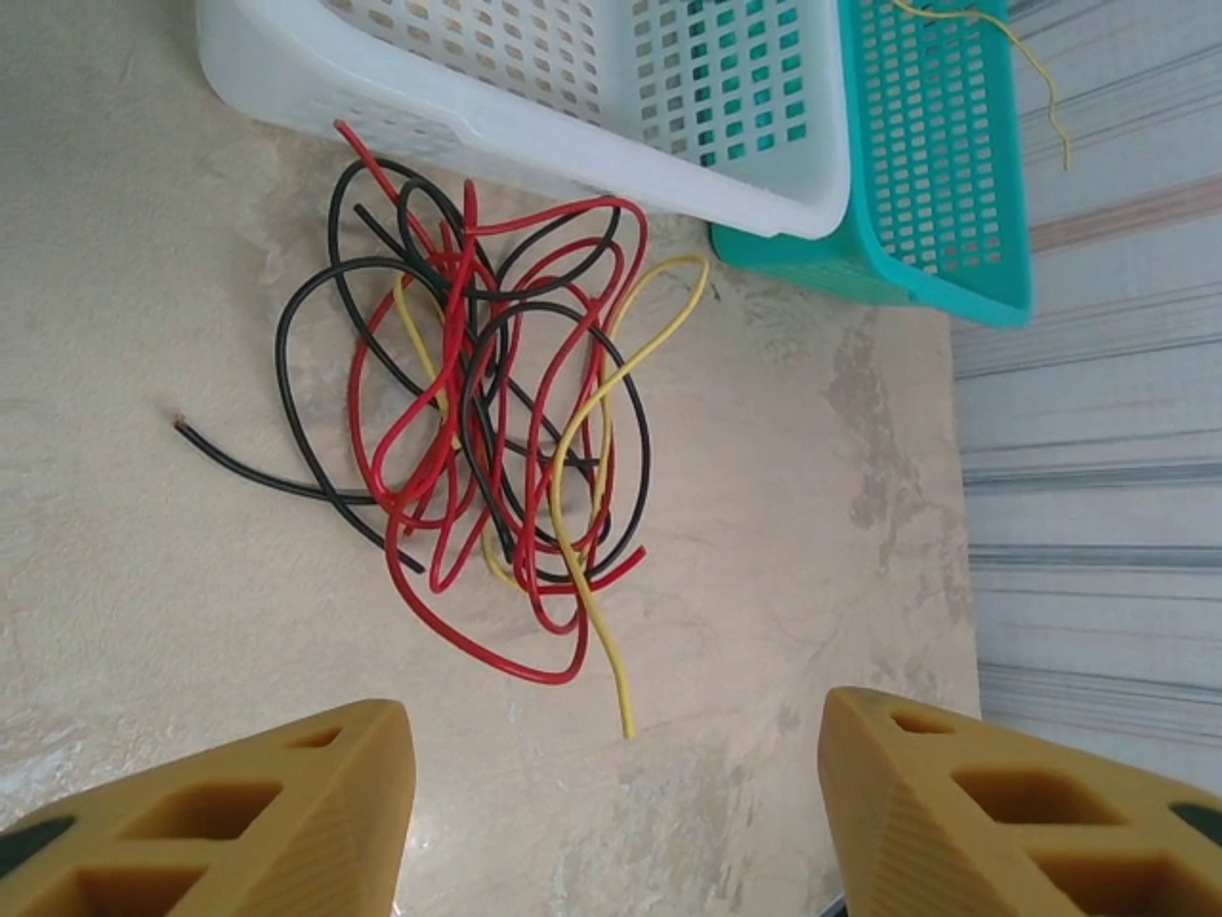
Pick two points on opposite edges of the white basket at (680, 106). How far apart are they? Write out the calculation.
True size ~ 23.0 cm
Edges: (260, 119), (844, 119)
Apparent size = 844 - 260 = 584 px
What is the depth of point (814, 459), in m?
0.489
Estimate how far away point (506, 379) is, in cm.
30.2
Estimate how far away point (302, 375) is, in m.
0.251
